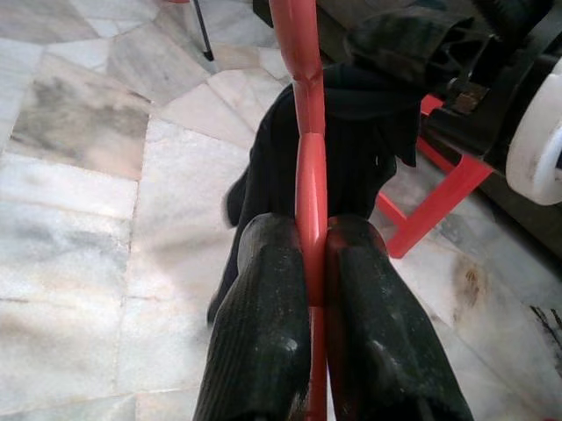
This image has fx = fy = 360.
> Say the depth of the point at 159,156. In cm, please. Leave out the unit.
90.4
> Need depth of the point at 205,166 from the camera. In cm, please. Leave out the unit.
93.3
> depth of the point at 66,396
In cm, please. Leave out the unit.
62.9
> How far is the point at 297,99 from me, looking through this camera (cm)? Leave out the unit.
9.7
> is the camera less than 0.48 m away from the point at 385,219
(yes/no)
No.
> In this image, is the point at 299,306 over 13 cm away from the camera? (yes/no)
No.
